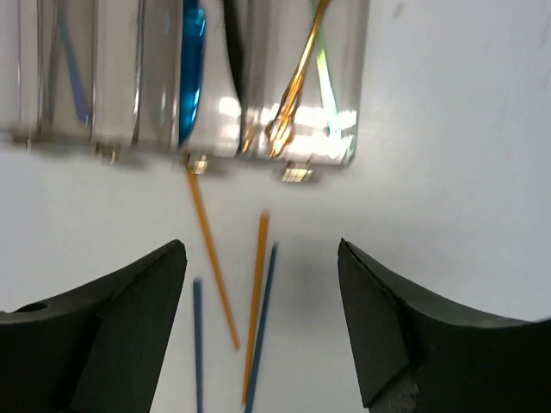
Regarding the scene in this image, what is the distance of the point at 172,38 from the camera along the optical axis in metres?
0.294

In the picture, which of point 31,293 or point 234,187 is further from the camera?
point 31,293

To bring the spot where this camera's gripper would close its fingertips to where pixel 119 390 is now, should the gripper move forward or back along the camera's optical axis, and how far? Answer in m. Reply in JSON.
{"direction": "back", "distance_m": 0.065}

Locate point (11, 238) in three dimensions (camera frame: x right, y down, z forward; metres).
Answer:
(-0.269, 0.028, 0.339)

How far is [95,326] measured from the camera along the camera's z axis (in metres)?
0.073

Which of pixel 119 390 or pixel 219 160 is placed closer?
pixel 119 390

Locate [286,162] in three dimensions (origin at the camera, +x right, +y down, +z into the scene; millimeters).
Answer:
(9, -43, 296)

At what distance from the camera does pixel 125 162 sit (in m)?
0.314

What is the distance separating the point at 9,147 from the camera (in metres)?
0.327

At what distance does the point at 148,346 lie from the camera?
10.3 centimetres

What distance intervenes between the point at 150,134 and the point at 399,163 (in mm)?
223

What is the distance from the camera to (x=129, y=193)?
31.7cm

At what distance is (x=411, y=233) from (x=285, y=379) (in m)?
0.179

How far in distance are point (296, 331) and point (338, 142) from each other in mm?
176

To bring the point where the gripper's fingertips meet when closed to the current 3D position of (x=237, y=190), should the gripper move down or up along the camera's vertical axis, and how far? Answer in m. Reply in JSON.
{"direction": "up", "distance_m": 0.036}

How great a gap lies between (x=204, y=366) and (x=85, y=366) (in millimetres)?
287

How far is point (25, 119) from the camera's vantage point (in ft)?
1.052

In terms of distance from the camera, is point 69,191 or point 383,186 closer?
point 383,186

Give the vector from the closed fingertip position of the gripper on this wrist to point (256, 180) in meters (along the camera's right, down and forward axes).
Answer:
(-0.011, -0.045, 0.151)

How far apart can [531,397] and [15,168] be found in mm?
413

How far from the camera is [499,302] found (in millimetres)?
287

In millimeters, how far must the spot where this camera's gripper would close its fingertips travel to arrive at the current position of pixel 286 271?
163

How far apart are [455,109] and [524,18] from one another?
0.083m

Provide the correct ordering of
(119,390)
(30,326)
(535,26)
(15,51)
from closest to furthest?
1. (30,326)
2. (119,390)
3. (535,26)
4. (15,51)

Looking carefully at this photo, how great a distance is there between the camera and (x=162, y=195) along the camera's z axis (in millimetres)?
313

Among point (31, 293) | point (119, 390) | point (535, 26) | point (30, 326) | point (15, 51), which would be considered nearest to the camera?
point (30, 326)

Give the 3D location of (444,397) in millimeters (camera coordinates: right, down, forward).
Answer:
(31, 34, 61)
